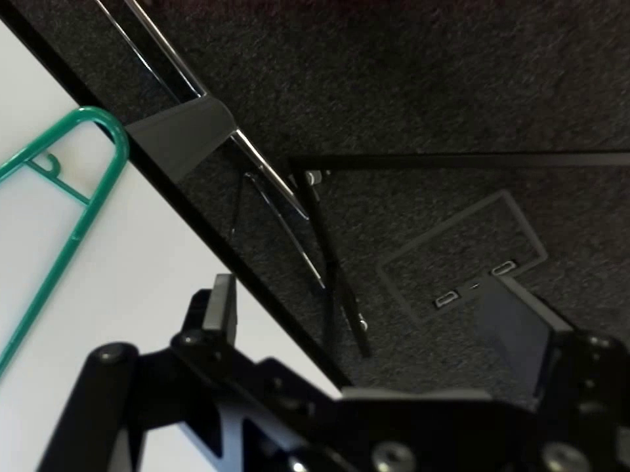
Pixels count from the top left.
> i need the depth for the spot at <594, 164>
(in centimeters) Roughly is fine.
90
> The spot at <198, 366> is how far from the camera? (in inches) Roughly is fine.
4
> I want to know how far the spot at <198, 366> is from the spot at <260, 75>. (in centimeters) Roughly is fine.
96
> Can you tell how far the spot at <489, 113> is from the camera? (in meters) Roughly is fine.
0.99
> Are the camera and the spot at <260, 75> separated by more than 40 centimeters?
Yes
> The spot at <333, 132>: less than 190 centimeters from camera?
Yes
